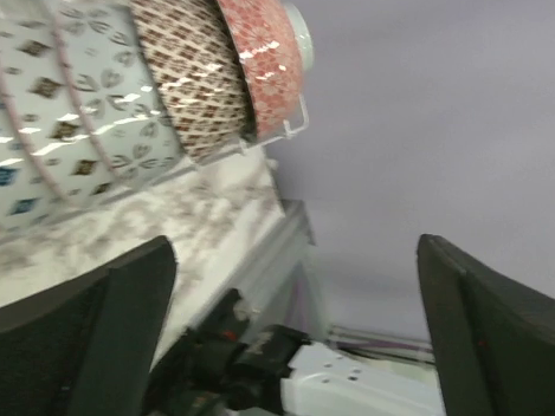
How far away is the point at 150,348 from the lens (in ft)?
0.434

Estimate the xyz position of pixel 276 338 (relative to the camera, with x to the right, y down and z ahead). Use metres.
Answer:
(0.000, 0.145, 0.526)

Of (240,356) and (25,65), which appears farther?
(240,356)

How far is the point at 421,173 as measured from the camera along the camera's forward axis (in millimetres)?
633

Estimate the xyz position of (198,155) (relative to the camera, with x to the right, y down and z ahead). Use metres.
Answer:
(-0.048, -0.033, 0.289)

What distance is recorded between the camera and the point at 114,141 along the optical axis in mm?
253

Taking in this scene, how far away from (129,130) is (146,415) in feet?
1.247

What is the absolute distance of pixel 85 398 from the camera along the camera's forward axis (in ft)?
0.318

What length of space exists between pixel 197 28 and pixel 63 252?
27.3cm

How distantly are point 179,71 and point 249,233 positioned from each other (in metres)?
0.437

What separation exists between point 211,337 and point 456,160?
387 millimetres

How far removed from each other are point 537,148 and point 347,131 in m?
0.252

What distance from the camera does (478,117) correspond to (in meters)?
0.551

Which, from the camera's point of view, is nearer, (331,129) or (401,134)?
(401,134)

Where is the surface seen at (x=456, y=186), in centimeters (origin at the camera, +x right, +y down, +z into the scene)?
(24.6, -3.0, 61.8)

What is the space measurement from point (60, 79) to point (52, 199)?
0.219 feet

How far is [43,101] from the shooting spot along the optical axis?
23.5 cm

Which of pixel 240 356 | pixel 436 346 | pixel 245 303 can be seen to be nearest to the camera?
pixel 436 346

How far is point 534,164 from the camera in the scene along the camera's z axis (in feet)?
1.786

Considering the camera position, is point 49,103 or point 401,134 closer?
point 49,103

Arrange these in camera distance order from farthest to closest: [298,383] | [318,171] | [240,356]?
[318,171]
[240,356]
[298,383]

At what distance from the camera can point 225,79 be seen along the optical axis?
0.870 ft

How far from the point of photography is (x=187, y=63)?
0.253 metres
